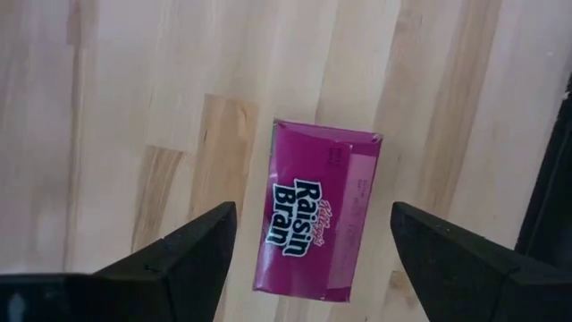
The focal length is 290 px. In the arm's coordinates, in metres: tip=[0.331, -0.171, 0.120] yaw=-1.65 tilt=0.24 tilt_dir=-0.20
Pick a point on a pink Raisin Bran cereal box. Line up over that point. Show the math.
Pink Raisin Bran cereal box: pixel (323, 156)
Spot straight below the gripper: (314, 212)
Error right in the image: about 0.003 m
Error up in the image: about 0.022 m
Image right, in the arm's axes = (cos(yaw), sin(yaw)) = (cos(-1.65), sin(-1.65)) = (-0.079, -0.997)
Image up, in the arm's axes = (-sin(yaw), cos(yaw)) = (0.997, -0.079)
Move = error right * image right + error up * image up = 0.003 * (-0.079, -0.997) + 0.022 * (0.997, -0.079) = (0.022, -0.005) m
New position = tip + move = (0.331, -0.171) + (0.022, -0.005) = (0.353, -0.176) m
Length of the move = sqrt(0.022^2 + (-0.005)^2) = 0.023 m
Lined up before moving (within 0.02 m)? 0.023 >= 0.02, so no
